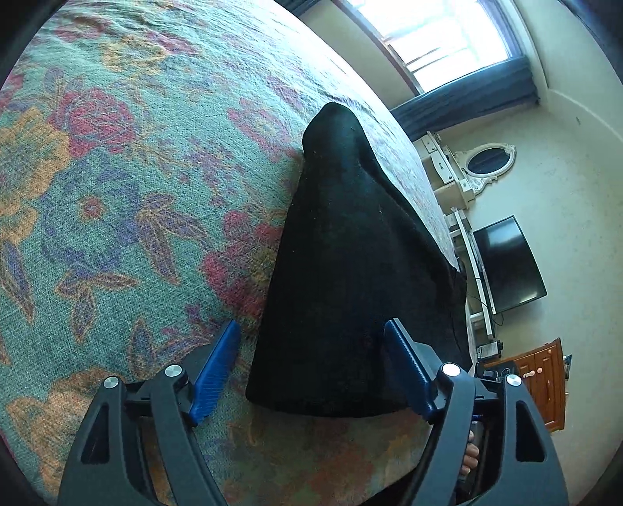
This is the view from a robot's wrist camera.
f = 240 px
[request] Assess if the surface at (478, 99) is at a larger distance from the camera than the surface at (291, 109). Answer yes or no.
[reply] Yes.
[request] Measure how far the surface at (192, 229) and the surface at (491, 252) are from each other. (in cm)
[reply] They're about 228.9 centimeters apart.
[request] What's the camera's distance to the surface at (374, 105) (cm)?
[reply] Approximately 89.4 centimeters.
